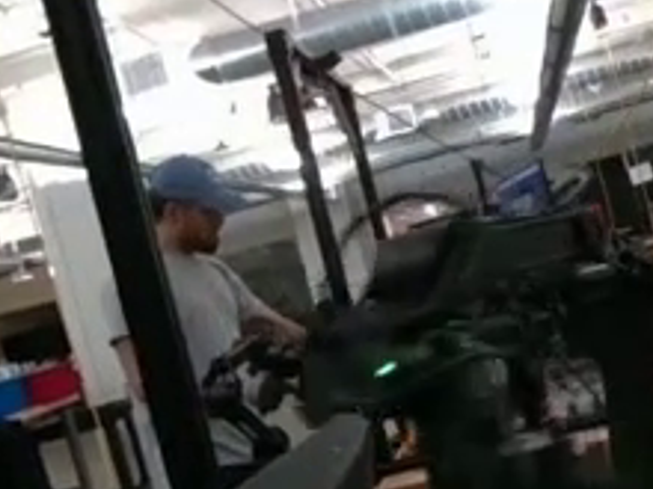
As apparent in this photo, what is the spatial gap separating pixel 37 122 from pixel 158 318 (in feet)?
16.663

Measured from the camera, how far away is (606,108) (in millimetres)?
5791

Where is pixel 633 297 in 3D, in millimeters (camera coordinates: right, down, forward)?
(254, 44, 772)

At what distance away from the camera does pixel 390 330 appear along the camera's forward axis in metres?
0.563

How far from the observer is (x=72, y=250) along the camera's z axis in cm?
555.4

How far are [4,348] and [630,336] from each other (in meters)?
5.552

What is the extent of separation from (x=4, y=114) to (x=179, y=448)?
201.22 inches

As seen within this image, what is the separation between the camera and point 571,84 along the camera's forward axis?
5815mm

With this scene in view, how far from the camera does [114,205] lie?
0.838 meters

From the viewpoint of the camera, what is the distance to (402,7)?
5.520 metres

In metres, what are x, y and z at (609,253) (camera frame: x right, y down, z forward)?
(0.235, 0.007, 0.776)

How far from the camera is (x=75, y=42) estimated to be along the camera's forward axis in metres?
0.840

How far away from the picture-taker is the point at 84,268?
18.197 ft

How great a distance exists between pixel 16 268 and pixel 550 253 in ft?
18.368

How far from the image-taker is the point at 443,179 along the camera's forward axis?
591.3 cm

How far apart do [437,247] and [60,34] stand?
406 mm

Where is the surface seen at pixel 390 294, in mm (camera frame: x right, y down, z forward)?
(43, 33, 624)
